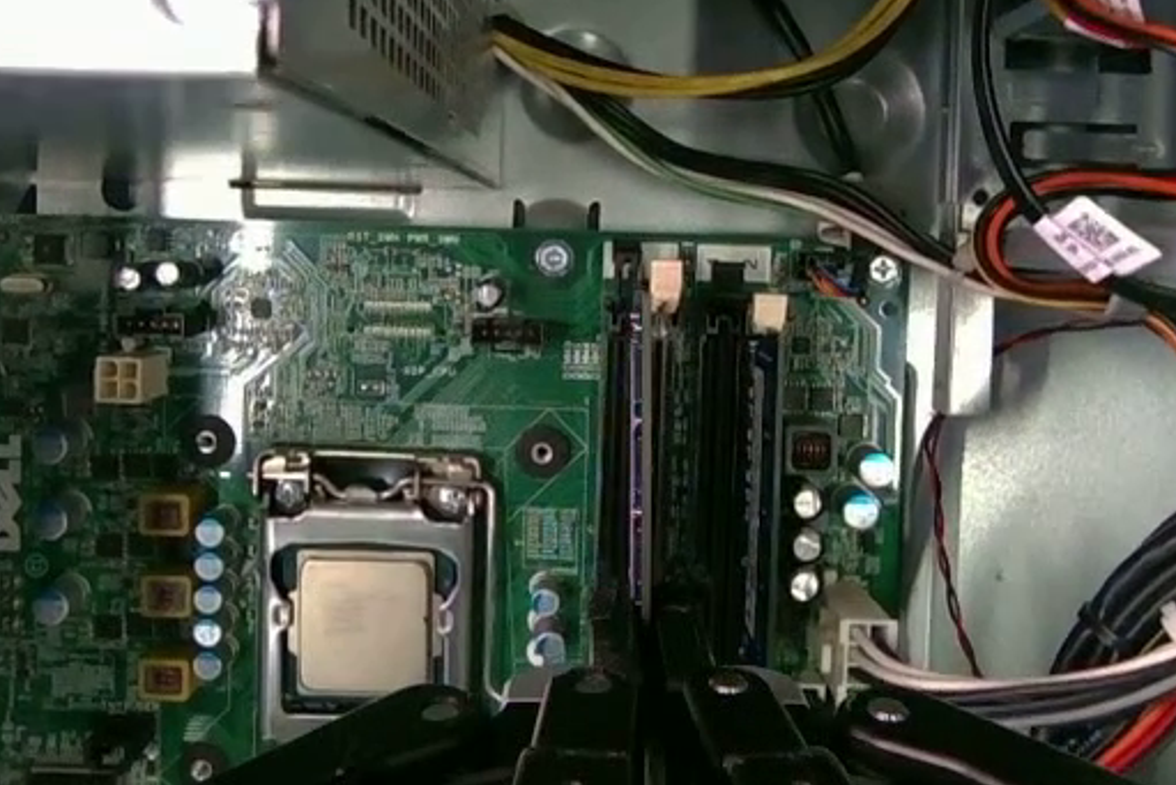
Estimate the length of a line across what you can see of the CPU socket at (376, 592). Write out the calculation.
True span ≈ 5.0 cm
Endpoints: (262, 596), (495, 588)
Span in pixels = √((495 − 262)² + (596 − 588)²) = 233 px
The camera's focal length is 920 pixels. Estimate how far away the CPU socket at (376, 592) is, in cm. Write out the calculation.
Distance from the camera = focal length × true span / span in pixels = 920 × 5.0 / 233 = 19.7 cm
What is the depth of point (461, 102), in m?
0.150
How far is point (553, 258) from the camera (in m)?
0.200
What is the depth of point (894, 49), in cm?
20.9
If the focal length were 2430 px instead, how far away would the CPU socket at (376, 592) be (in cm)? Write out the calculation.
Distance from the camera = focal length × true span / span in pixels = 2430 × 5.0 / 233 = 52.1 cm
